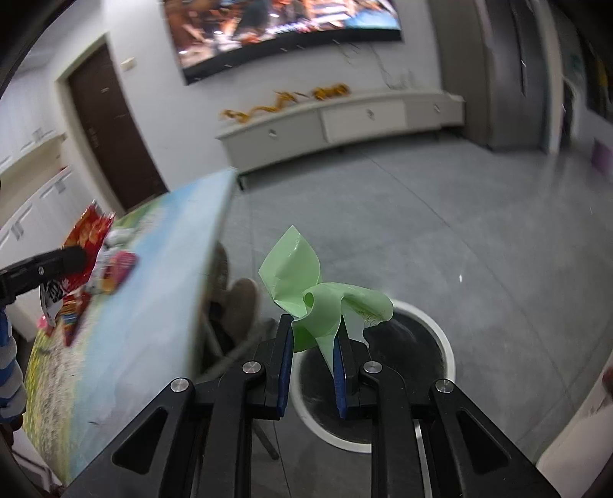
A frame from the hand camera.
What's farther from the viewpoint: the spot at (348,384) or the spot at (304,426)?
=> Of the spot at (348,384) and the spot at (304,426), the more distant from the viewpoint is the spot at (304,426).
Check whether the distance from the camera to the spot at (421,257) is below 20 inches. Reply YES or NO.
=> NO
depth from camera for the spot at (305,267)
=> The depth of the spot at (305,267) is 5.2 inches.
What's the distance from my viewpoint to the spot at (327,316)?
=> In camera coordinates, the spot at (327,316) has a depth of 4.1 inches.
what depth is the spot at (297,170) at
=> The camera is separated from the spot at (297,170) by 57.6 inches.
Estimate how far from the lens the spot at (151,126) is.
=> The distance from the camera to the spot at (151,126) is 47.6 inches.
